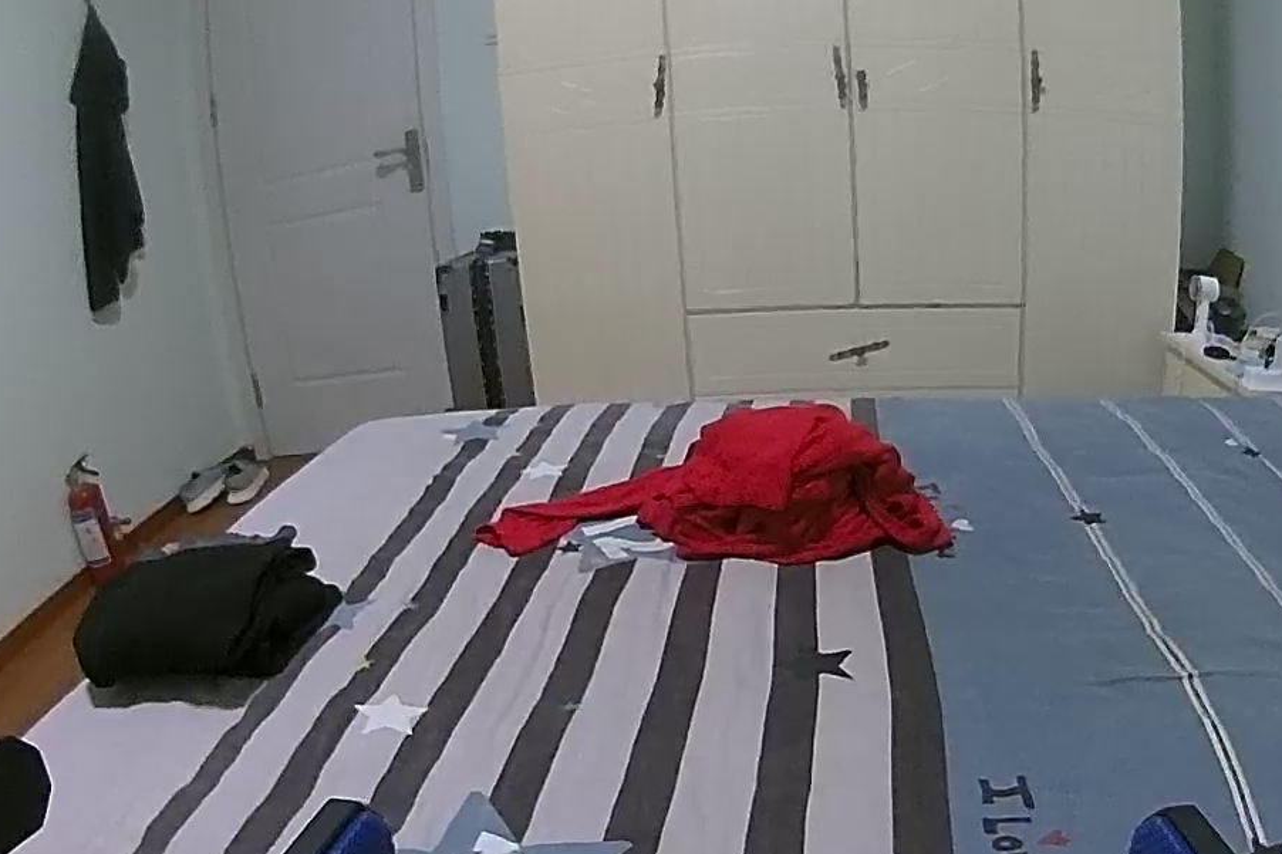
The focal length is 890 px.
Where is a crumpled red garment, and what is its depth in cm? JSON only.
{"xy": [755, 485], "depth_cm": 90.5}
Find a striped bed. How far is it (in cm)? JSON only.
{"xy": [1251, 651], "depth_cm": 72.6}
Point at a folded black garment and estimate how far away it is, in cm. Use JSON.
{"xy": [201, 620], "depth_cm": 72.8}
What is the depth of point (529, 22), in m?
1.611
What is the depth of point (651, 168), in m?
1.762
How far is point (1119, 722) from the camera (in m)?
0.656
